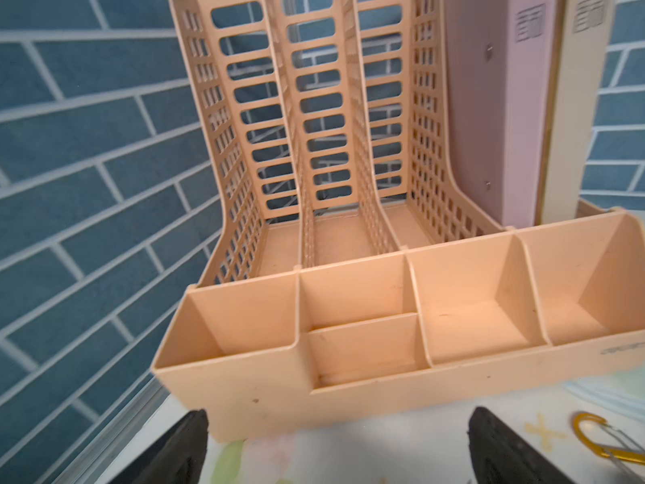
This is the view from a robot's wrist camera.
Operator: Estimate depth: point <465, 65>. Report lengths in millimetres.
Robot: It's 220 mm away.
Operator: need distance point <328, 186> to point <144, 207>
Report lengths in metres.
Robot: About 0.245 m apart.
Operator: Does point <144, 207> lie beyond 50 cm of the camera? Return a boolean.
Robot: false
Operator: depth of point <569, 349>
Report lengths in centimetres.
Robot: Its depth is about 16.1 cm.
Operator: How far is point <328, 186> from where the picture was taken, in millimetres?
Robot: It's about 437 mm away.
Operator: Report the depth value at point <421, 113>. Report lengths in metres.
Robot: 0.339 m from the camera.
